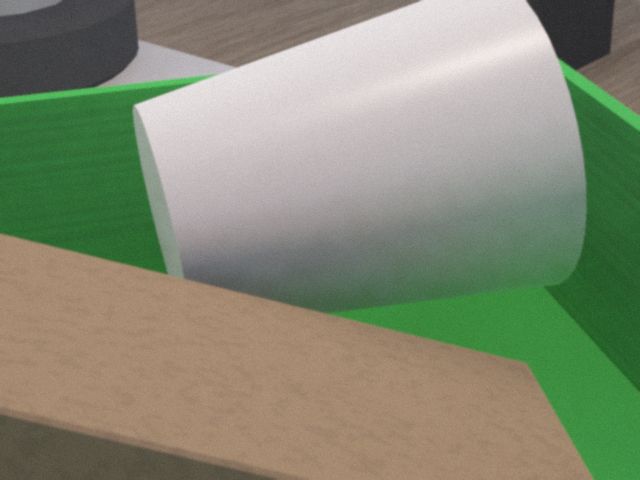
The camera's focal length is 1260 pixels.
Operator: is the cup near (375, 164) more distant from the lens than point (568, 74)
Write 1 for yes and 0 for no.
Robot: 0
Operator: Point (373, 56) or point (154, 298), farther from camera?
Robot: point (373, 56)
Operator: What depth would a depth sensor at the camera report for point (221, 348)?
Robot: 0.235 m
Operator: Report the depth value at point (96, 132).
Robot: 0.365 m
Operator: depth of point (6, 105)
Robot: 0.355 m
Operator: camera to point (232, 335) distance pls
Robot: 0.244 m
